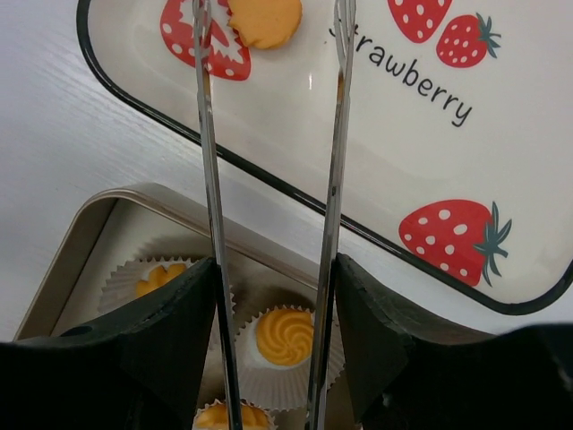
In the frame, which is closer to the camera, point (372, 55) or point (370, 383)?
point (370, 383)

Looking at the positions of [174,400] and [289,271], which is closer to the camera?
[174,400]

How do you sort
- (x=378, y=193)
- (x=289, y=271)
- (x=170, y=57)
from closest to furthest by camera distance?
(x=289, y=271)
(x=170, y=57)
(x=378, y=193)

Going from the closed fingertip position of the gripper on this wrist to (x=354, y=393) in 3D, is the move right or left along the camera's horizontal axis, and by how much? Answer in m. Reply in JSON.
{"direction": "right", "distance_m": 0.026}

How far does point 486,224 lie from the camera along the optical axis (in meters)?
0.245

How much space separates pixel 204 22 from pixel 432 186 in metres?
0.176

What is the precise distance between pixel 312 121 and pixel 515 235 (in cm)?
16.5

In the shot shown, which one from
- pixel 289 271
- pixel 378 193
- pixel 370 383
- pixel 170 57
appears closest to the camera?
pixel 370 383

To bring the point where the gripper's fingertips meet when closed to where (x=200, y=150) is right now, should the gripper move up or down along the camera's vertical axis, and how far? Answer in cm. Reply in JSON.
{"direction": "up", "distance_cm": 6.0}

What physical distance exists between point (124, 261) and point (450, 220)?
21.7 centimetres

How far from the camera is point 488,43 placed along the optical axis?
0.744 ft

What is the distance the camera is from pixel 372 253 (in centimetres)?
24.1

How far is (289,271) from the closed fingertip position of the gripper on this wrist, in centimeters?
3.2

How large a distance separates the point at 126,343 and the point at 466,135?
0.238 metres

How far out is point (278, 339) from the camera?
0.227 m

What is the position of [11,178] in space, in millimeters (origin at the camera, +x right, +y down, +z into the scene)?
(-163, -23, 206)

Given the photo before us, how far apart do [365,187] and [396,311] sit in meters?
0.154

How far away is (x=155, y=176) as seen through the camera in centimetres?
21.6

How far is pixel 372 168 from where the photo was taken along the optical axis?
230mm

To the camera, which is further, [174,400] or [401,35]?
[401,35]

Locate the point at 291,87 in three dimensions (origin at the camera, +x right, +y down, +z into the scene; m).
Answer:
(0.002, -0.080, 0.216)

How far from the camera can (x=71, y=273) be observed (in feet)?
0.654

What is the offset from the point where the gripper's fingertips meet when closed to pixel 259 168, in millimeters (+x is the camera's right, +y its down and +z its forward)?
(-12, -48, 58)

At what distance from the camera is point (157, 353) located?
82 mm

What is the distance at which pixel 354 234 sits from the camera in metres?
0.237

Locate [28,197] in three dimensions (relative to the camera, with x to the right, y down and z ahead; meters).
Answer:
(-0.155, -0.012, 0.209)
